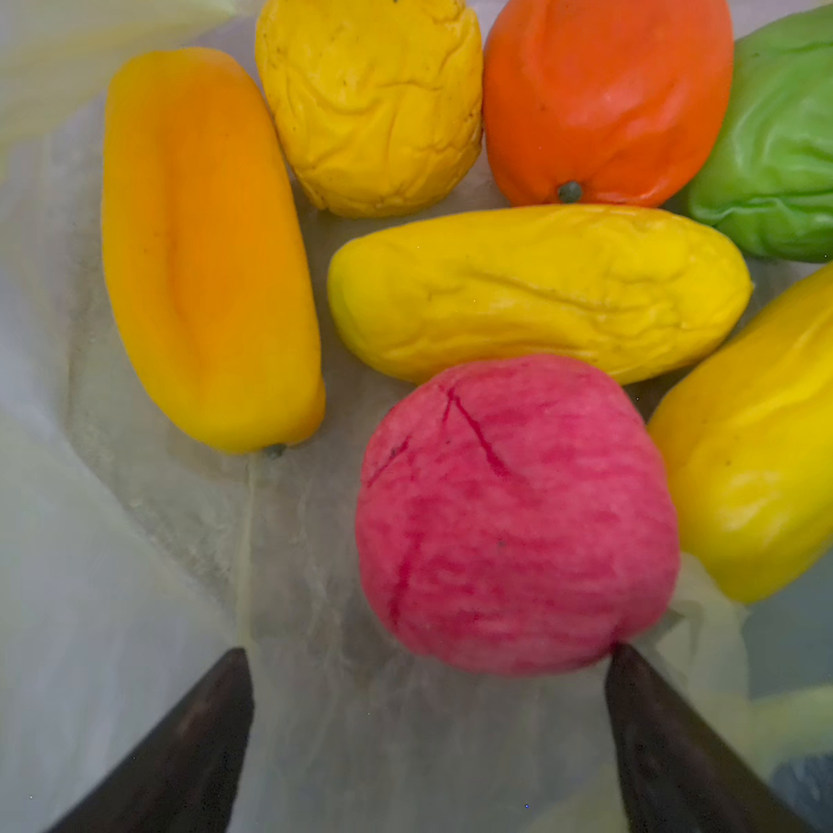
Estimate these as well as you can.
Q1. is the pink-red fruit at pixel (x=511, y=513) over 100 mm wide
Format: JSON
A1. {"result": false}

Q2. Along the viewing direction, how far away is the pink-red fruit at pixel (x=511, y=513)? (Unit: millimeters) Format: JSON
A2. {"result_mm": 85}

